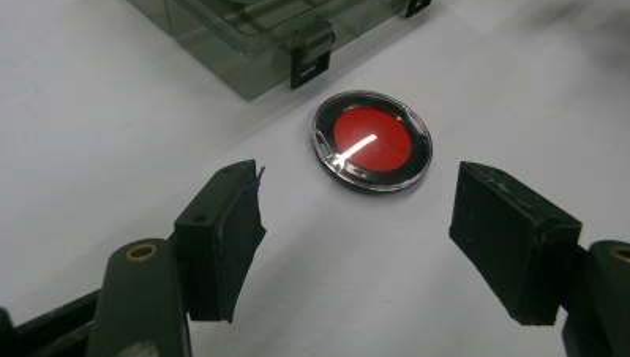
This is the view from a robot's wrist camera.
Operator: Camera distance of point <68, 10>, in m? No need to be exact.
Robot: Looks like 0.20m.
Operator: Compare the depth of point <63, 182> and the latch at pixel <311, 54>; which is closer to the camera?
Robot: Point <63, 182> is closer to the camera.
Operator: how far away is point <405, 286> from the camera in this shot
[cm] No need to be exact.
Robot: Roughly 14cm from the viewpoint.
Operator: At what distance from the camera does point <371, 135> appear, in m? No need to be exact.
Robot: Point <371, 135> sits about 0.17m away.
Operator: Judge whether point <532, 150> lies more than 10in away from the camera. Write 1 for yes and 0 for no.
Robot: 0
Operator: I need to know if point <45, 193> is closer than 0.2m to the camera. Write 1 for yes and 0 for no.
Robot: 1
